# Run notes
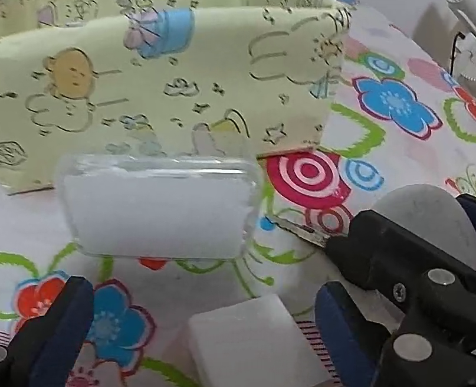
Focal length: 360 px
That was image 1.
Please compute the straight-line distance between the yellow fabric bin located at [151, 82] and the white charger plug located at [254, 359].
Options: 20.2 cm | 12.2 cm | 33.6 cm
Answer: 12.2 cm
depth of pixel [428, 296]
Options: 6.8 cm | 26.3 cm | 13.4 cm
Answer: 6.8 cm
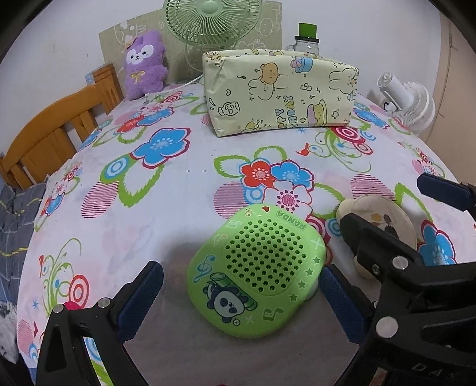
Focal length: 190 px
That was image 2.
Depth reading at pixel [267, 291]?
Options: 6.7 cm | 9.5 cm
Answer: 9.5 cm
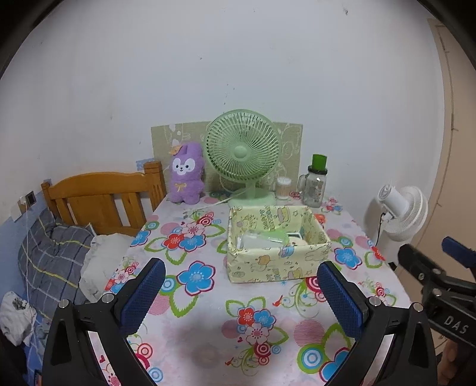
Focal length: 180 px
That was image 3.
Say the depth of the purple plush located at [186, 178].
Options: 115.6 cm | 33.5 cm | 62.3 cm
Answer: 62.3 cm
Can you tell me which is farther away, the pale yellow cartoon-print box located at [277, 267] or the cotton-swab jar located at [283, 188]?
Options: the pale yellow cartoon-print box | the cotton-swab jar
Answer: the cotton-swab jar
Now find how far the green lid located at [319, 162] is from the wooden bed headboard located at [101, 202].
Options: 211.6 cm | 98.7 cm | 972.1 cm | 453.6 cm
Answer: 98.7 cm
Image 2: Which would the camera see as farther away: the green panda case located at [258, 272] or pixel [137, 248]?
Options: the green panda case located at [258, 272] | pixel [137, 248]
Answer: pixel [137, 248]
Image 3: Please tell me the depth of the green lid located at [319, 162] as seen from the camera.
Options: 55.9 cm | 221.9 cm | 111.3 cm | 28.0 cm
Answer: 55.9 cm
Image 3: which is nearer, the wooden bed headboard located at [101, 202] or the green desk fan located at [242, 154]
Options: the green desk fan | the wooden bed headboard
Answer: the green desk fan
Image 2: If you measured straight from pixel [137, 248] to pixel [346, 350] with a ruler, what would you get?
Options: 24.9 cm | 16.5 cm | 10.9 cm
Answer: 16.5 cm
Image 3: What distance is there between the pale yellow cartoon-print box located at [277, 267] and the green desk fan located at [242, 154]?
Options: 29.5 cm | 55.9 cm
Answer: 29.5 cm
